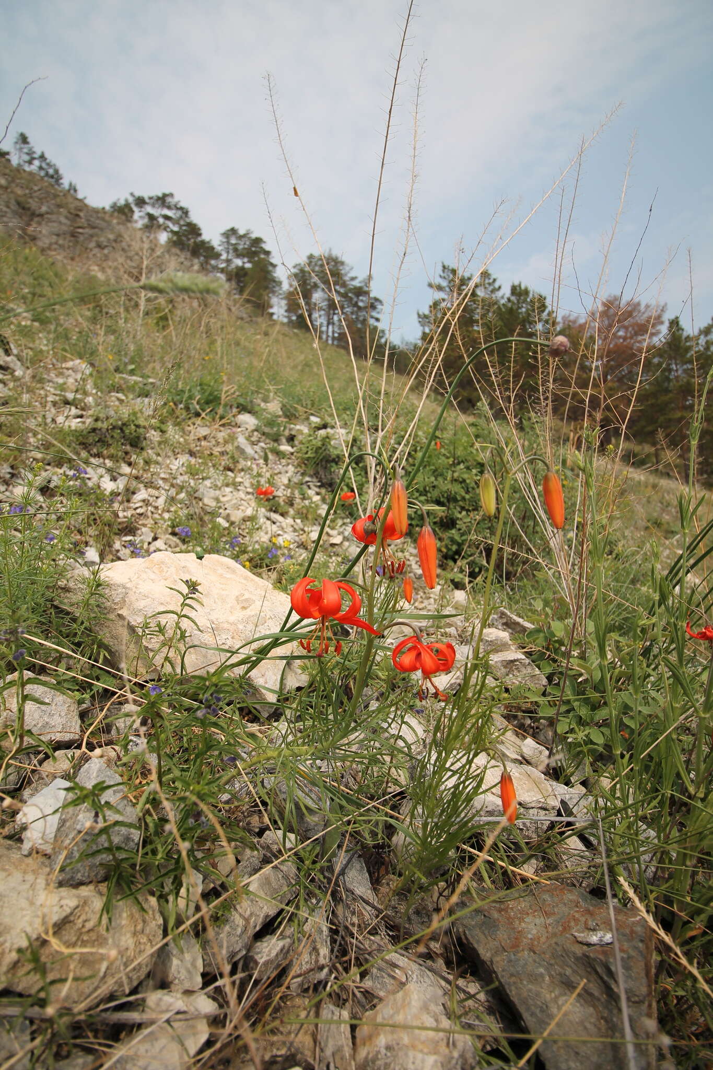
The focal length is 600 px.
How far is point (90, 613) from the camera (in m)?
0.64
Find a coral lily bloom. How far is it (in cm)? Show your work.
Position in the image: (326, 610)
Endpoints: (297, 582), (380, 635)
Size in pixels = sqrt((380 - 297)**2 + (635 - 582)**2) = 98 px
True size ~ 7.3 cm
Depth = focal length * true size / size in pixels = 600 * 7.3 / 98 = 44.7 cm
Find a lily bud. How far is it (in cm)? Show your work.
Position in the image: (428, 555)
Endpoints: (424, 524), (431, 590)
Size in pixels = sqrt((431 - 424)**2 + (590 - 524)**2) = 66 px
True size ~ 5.1 cm
Depth = focal length * true size / size in pixels = 600 * 5.1 / 66 = 46.4 cm
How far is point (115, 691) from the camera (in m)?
0.61
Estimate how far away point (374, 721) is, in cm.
52.2
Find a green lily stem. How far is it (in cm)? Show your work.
Position in the image: (492, 564)
Endpoints: (475, 660), (509, 472)
Size in pixels = sqrt((509 - 475)**2 + (660 - 472)**2) = 191 px
True size ~ 13.4 cm
Depth = focal length * true size / size in pixels = 600 * 13.4 / 191 = 42.1 cm
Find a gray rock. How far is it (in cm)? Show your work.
Position in the image: (211, 615)
Endpoints: (72, 588), (296, 648)
Size in pixels = sqrt((296 - 72)**2 + (648 - 588)**2) = 232 px
True size ~ 26.7 cm
Depth = focal length * true size / size in pixels = 600 * 26.7 / 232 = 69.1 cm
